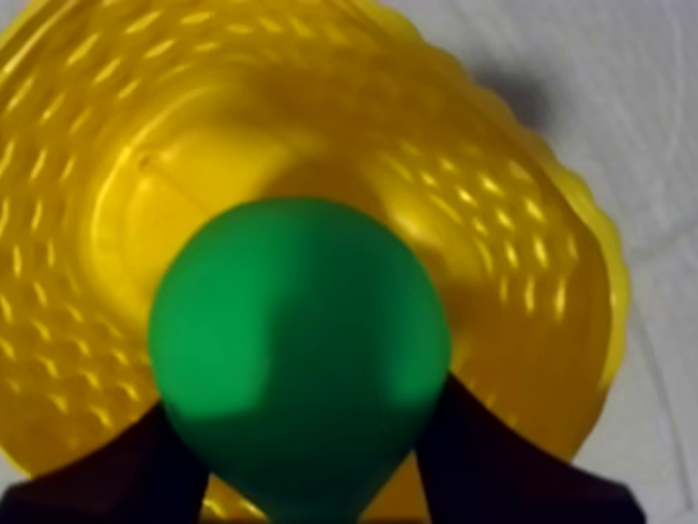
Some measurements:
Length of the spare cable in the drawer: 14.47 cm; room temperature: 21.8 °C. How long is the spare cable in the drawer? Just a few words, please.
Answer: 14.47 cm
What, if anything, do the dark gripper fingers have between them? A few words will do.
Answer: A smooth, rounded green object
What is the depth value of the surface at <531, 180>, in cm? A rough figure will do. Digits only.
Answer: 15
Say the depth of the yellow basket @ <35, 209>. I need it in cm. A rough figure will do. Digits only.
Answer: 20
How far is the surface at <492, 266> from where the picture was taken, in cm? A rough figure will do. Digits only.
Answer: 20
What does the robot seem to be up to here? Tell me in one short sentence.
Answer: It seems to be moving an object into or out of a container.
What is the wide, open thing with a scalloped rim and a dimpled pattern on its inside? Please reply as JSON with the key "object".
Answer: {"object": "yellow basket"}
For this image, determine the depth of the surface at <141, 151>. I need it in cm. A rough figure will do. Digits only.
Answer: 23
